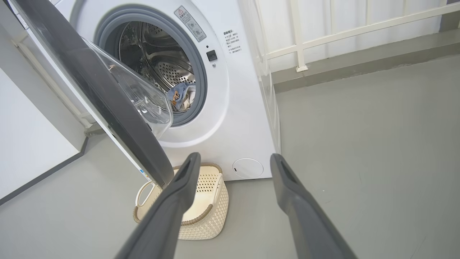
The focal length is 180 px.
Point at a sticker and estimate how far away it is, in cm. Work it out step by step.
Location: (230, 35)
Endpoints: (229, 30), (235, 52)
Span in the image = √((235 − 229)² + (52 − 30)²) = 23 px
Actual span ≈ 4.6 cm
Depth = focal length × actual span ÷ span in the image = 180 × 4.6 ÷ 23 = 36.0 cm
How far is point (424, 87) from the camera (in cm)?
73.8
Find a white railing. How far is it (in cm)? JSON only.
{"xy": [393, 22], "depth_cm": 89.8}
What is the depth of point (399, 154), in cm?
52.4
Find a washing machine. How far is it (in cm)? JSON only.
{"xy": [189, 41], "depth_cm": 40.6}
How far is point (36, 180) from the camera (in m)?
1.39
